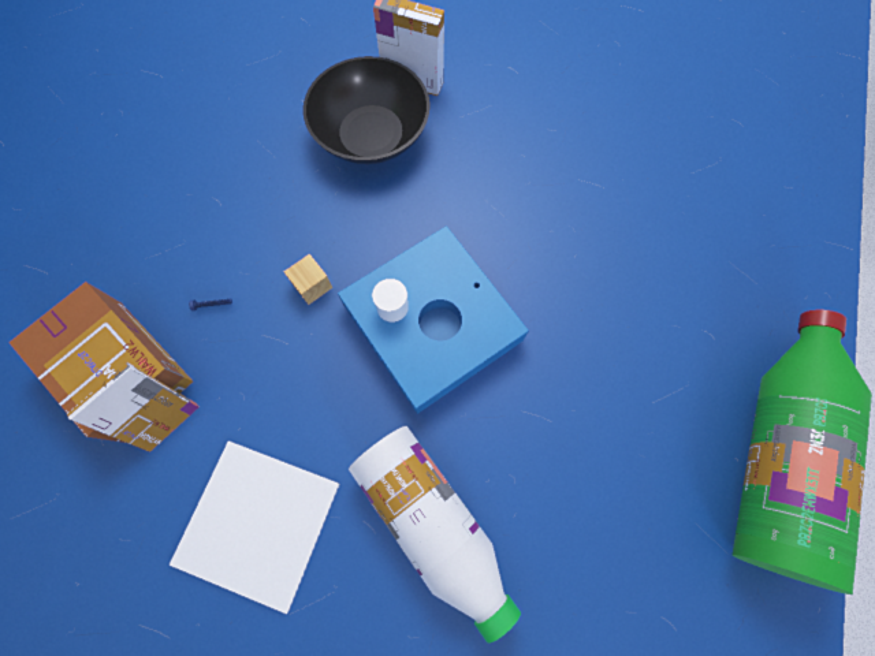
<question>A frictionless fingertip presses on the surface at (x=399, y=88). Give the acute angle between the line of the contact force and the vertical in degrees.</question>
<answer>~56°</answer>
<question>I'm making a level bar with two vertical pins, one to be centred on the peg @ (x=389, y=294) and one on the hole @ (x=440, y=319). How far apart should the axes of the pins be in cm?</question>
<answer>~4 centimeters</answer>
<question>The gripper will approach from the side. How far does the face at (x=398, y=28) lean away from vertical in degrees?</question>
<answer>~0°</answer>
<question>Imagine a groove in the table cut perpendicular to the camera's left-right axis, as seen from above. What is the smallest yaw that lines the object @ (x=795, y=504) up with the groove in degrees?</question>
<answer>~19°</answer>
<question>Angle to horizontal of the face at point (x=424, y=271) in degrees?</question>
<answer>~0°</answer>
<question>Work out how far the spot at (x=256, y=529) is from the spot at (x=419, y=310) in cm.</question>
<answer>~21 centimeters</answer>
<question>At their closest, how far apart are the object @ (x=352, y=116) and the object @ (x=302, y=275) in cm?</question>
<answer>~9 centimeters</answer>
